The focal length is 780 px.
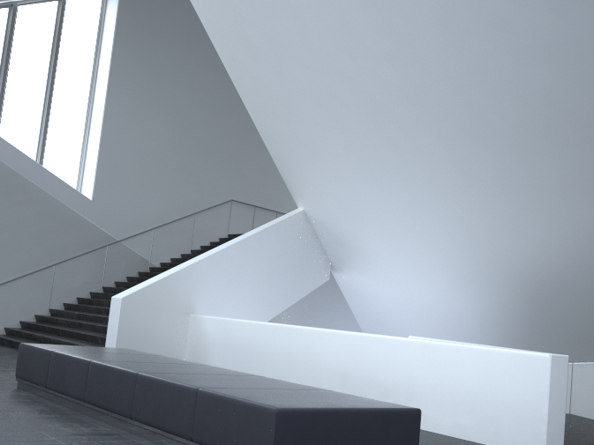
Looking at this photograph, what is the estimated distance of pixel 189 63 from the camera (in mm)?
23387

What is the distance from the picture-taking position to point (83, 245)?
20.5 m

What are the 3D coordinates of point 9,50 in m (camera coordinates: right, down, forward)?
(-6.93, -4.16, 19.42)

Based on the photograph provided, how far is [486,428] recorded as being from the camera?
28.6 ft

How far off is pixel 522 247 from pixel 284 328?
3.91m

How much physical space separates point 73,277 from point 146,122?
4.80 m

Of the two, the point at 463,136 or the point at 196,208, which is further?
the point at 196,208

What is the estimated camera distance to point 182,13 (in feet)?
75.9

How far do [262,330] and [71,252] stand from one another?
9234 millimetres

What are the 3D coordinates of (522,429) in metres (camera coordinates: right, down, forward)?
(2.44, 2.24, 8.31)

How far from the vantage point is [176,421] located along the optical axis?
22.2ft

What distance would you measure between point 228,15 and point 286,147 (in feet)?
10.9

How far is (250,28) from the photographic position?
45.0 ft

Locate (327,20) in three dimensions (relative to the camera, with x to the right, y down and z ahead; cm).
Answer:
(45, -300, 1163)

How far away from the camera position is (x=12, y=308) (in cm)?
1897

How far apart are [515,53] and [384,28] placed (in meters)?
2.23

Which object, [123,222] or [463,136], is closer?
[463,136]

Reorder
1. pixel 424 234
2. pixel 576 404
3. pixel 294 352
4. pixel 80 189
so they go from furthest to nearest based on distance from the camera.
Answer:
pixel 80 189 → pixel 424 234 → pixel 576 404 → pixel 294 352

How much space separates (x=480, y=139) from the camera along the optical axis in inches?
425

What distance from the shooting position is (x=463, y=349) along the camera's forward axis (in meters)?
9.16

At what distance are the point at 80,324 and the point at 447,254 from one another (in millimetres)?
8025

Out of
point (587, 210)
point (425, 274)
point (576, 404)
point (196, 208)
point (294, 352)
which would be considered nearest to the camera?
point (587, 210)

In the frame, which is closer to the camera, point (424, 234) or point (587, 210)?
point (587, 210)
